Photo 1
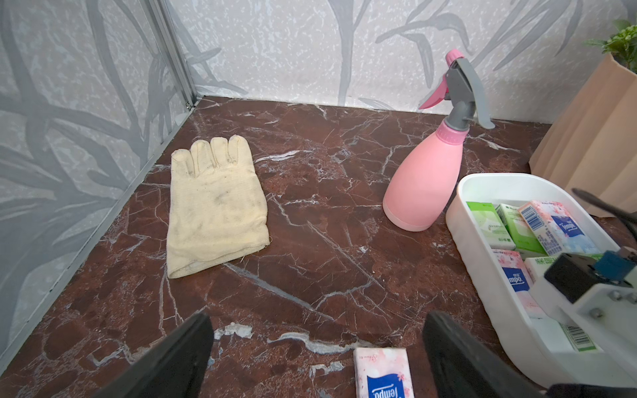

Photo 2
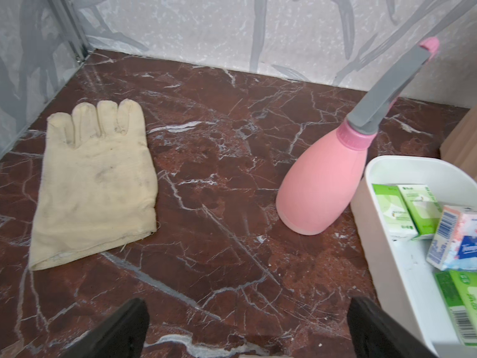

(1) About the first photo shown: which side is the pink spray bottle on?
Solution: right
